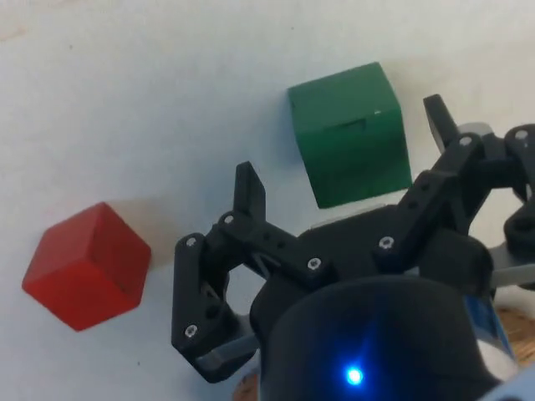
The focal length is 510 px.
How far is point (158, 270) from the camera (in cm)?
35.7
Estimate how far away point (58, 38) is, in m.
0.254
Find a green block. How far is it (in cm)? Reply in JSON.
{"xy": [346, 113], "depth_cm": 23.8}
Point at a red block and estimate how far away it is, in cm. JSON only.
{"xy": [86, 273], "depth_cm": 28.4}
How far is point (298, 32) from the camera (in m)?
0.257
